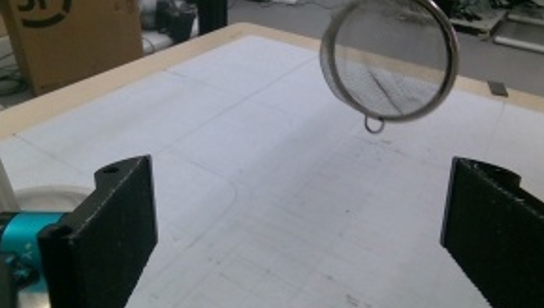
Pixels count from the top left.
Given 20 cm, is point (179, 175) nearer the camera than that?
Nope
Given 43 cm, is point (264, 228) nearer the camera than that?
Yep
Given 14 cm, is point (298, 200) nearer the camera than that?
Nope
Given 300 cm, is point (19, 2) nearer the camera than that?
Yep
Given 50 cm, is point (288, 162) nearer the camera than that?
Yep
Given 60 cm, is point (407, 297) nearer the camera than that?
Yep
